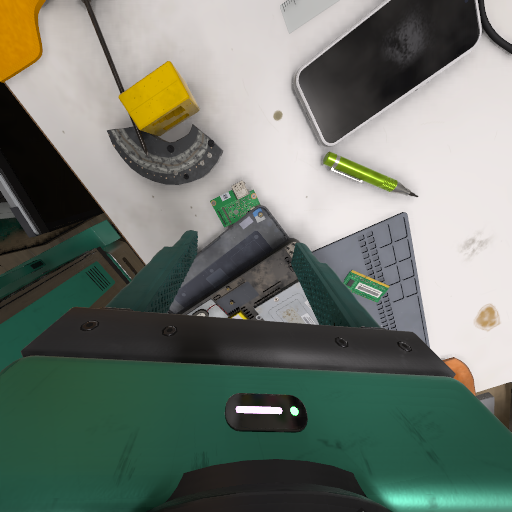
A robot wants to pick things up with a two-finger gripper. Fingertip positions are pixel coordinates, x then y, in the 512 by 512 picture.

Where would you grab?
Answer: [[361, 195], [380, 161]]

